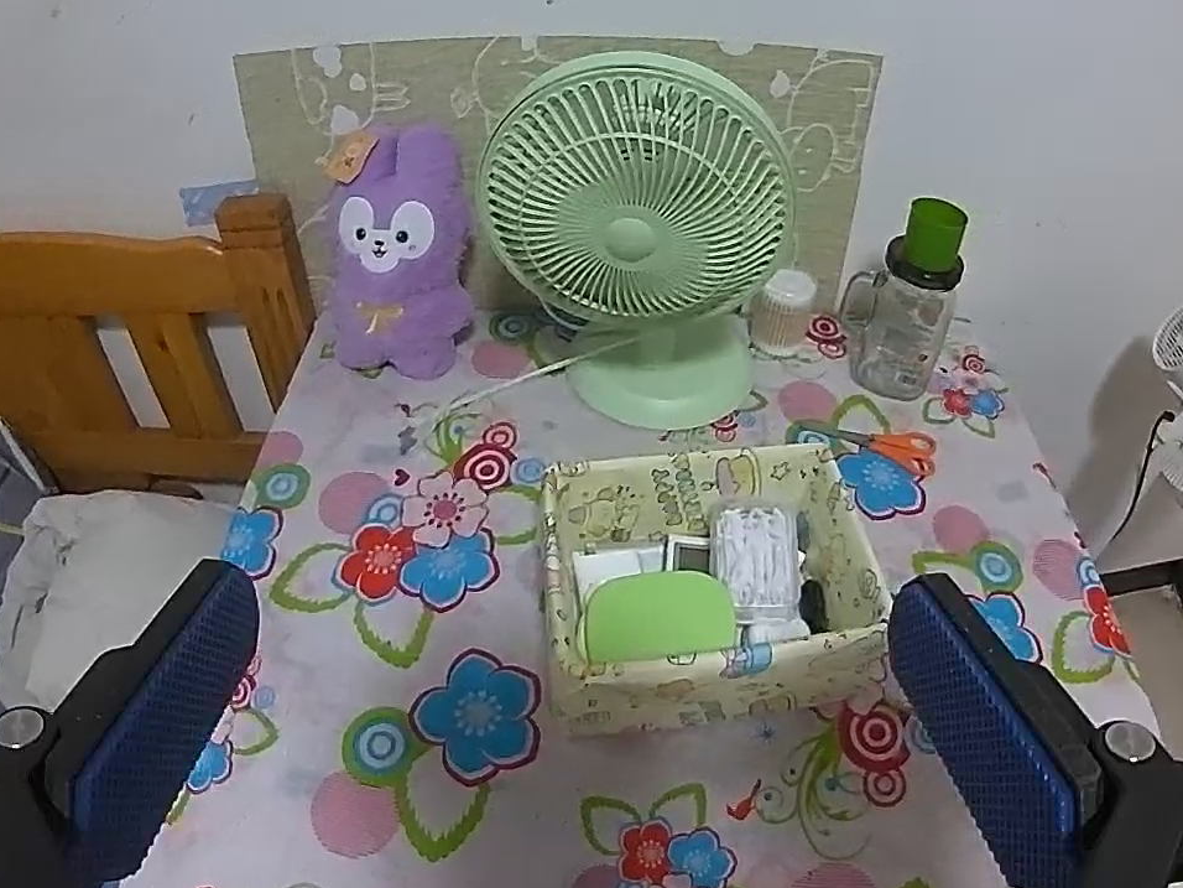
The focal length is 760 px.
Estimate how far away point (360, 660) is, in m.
0.478
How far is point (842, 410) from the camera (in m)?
0.666
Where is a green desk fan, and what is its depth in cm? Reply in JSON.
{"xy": [631, 185], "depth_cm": 46.4}
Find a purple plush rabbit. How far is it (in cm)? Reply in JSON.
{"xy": [405, 307], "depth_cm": 66.6}
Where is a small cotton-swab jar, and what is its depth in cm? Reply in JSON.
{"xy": [782, 307], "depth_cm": 69.4}
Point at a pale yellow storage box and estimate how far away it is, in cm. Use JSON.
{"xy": [631, 498], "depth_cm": 50.6}
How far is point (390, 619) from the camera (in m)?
0.505
